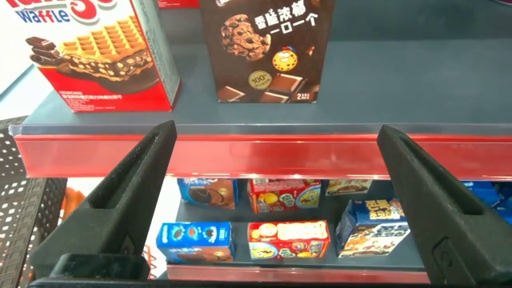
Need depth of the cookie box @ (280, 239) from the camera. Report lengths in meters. 0.478 m
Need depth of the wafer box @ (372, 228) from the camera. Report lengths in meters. 0.435 m
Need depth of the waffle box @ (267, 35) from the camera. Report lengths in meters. 0.187 m
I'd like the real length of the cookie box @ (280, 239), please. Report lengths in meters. 0.147 m
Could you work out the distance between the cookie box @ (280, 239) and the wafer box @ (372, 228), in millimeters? 159 mm
